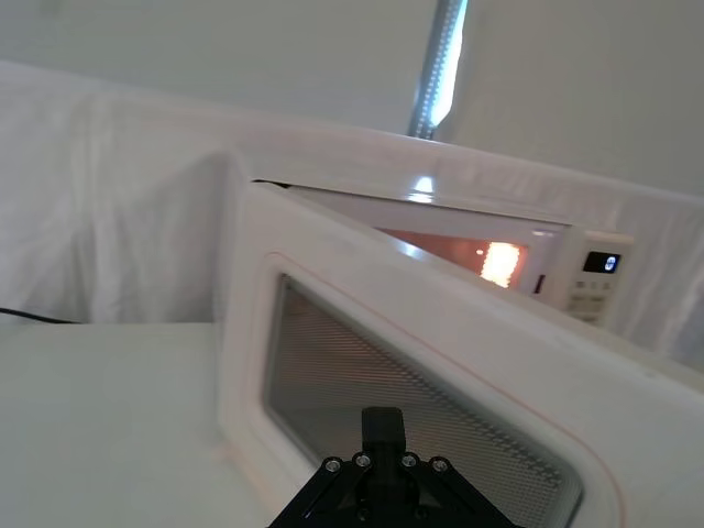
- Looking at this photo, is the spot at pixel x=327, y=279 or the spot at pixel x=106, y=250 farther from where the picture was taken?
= spot at pixel x=106, y=250
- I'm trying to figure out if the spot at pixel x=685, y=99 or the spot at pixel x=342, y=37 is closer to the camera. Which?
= spot at pixel x=342, y=37
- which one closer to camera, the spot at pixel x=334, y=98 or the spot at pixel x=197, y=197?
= spot at pixel x=197, y=197
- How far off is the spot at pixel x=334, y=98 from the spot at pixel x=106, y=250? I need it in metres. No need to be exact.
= 0.53
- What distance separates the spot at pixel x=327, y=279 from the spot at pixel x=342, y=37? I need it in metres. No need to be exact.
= 0.74
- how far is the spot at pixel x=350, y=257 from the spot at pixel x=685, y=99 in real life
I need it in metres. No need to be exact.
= 1.52
